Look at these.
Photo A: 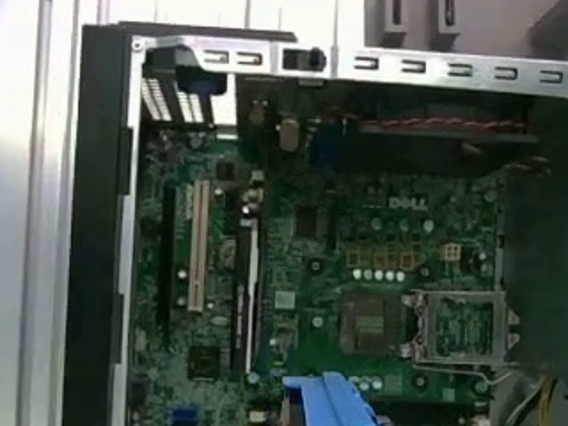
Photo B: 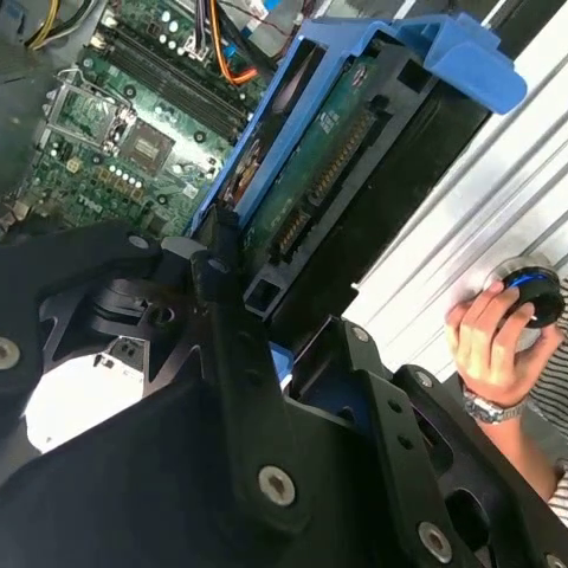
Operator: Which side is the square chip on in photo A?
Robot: right
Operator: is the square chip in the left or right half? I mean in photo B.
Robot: left
